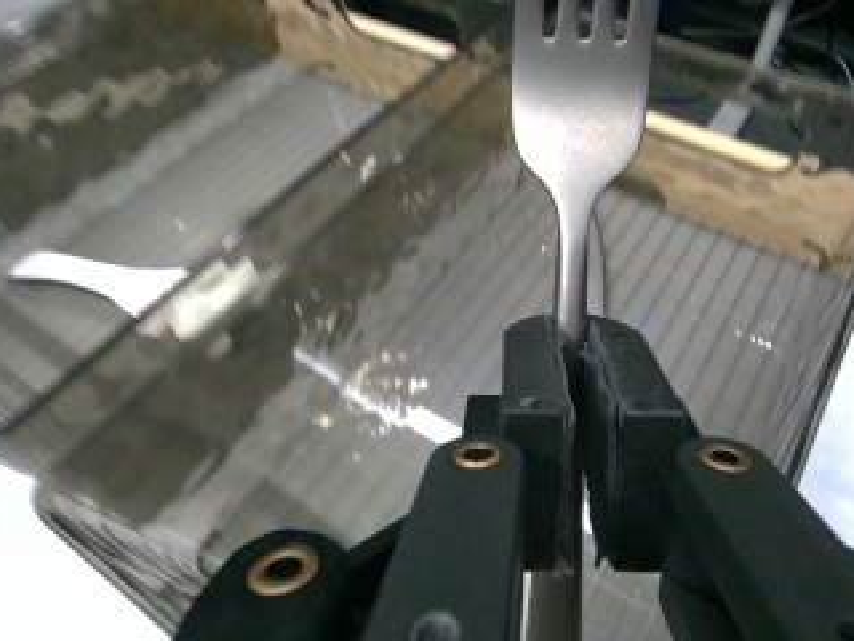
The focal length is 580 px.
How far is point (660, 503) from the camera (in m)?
0.074
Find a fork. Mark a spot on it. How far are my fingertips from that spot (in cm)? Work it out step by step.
Where the fingertips would meet: pixel (555, 354), depth ≈ 11.2 cm
Fork: pixel (577, 73), depth ≈ 9.0 cm
Ahead = object depth − fingertip depth = 9.0 − 11.2 = -2.2 cm
Right of the fingertips ≈ 0.2 cm
Down from the fingertips ≈ -4.5 cm
Total distance = √(ahead² + right² + down²) = √((-2.2)² + 0.2² + (-4.5)²) = 5.0 cm
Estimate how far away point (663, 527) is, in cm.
7.4
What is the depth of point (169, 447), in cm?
17.5
